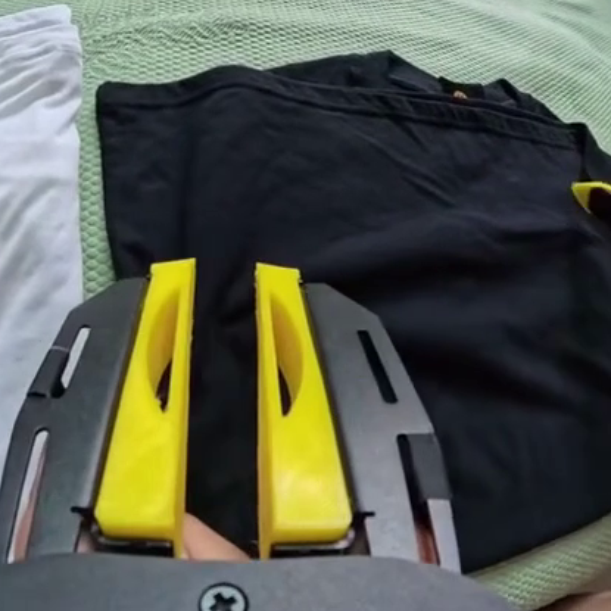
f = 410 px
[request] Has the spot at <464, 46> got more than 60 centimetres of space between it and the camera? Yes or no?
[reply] no
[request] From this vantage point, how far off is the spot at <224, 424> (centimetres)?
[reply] approx. 22.8 centimetres
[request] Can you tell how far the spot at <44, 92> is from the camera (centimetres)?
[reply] approx. 19.6 centimetres
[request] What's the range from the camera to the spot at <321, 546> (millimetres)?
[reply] approx. 66 millimetres
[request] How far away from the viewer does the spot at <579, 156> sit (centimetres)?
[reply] approx. 40.4 centimetres
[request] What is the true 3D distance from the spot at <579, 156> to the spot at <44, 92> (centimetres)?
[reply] approx. 51.6 centimetres
